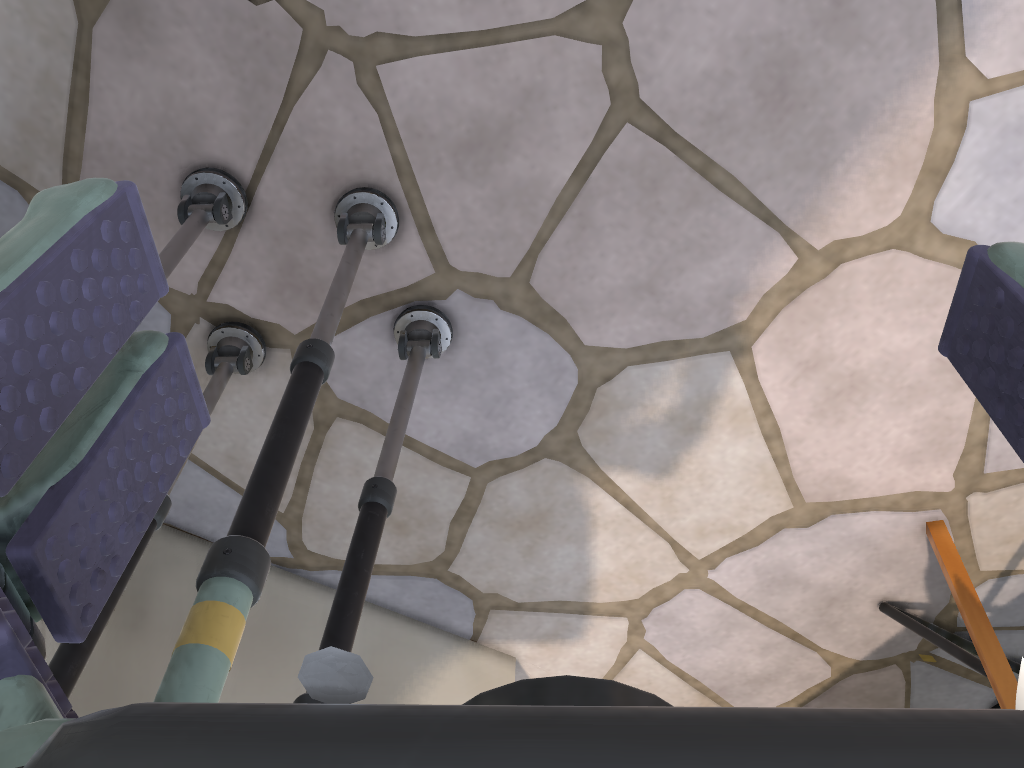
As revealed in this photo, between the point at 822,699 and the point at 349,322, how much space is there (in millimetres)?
1425

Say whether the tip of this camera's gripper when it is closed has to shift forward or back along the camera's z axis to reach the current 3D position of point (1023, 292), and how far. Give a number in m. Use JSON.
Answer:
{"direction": "back", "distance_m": 0.020}

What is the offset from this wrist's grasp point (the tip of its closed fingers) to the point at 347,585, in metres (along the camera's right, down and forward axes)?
(-0.193, 0.240, 0.821)

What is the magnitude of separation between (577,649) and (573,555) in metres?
0.307

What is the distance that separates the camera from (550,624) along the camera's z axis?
184.8 cm

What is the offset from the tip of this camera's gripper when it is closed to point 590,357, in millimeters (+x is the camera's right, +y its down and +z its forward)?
(127, -32, 1300)

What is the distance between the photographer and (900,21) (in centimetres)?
110.0

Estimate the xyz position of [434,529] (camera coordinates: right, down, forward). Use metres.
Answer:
(-0.155, 0.291, 1.685)

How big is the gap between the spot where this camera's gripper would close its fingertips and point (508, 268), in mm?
1214

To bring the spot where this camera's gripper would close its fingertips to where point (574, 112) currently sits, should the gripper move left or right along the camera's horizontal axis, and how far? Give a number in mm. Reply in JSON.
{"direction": "right", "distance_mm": 81}

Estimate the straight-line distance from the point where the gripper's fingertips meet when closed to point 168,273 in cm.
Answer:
107.2

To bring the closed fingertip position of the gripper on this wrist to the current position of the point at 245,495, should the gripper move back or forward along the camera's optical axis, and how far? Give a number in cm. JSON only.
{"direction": "forward", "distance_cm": 63.2}

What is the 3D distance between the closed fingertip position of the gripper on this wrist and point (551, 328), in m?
1.272

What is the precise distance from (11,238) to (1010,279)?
0.132 meters

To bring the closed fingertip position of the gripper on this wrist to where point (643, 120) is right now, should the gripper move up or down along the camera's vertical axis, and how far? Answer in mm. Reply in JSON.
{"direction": "up", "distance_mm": 360}

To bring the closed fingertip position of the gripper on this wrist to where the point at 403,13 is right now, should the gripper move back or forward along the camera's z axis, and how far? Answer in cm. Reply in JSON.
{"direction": "forward", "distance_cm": 98.3}

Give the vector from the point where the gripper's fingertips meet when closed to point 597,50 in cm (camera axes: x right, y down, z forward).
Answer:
(10.8, -43.6, 100.2)

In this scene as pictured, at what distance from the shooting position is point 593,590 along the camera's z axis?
1.777m

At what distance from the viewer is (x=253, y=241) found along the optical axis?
132.1 centimetres

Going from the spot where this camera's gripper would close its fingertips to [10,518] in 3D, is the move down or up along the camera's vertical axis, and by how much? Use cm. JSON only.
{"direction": "down", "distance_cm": 2.9}
